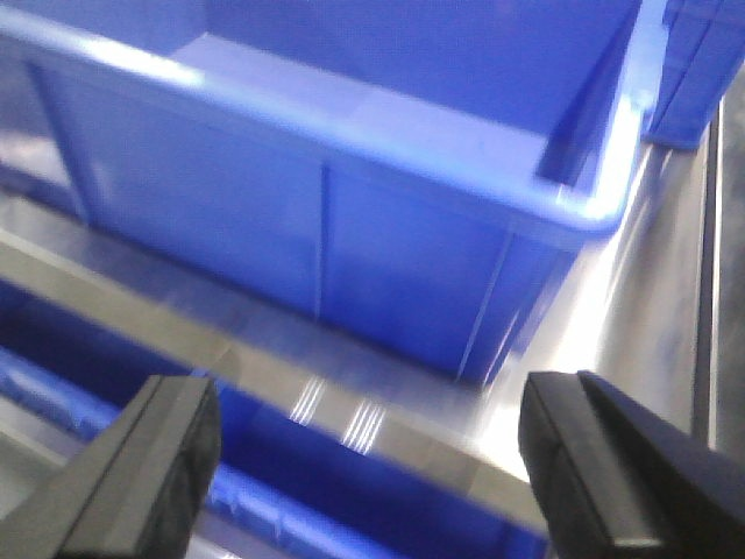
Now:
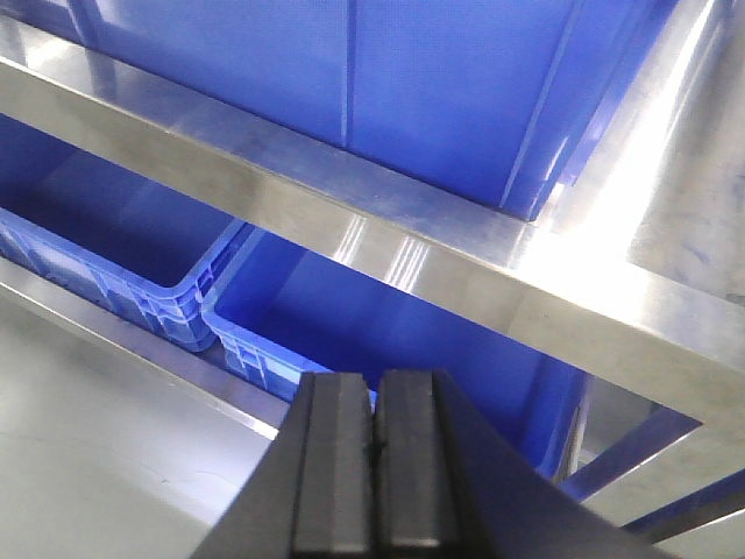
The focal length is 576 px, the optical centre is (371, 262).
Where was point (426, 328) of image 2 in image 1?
hidden
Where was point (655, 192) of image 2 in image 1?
[596, 357]
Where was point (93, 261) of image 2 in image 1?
[70, 393]
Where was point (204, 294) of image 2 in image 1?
hidden
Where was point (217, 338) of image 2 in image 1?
hidden
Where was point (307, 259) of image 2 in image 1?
hidden
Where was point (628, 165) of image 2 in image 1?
[570, 331]
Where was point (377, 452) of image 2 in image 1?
on the gripper
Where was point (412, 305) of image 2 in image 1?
hidden
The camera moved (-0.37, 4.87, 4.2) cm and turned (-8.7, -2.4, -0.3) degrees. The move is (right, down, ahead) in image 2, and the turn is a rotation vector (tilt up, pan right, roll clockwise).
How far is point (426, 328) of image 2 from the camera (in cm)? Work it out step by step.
Same point in image 1: hidden, so can't triangulate
Depth by eye: about 82.9 cm
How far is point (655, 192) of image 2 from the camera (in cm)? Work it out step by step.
Same point in image 1: (596, 357)
Lens distortion: small
Corrected for the turn = (596, 357) rotated by (8.7, 2.4, 0.3) degrees = (621, 271)
Parallax in y = 271 - 192 = 79 px
Pixels from centre = 271 - 262 = 9 px
Depth = (focal length * move down - pixels from centre * move ahead) / parallax = (576 * 4.87 - 9 * 4.2) / 79 = (2805.12 - 37.8) / 79 = 2767.32 / 79 = 35.0 cm
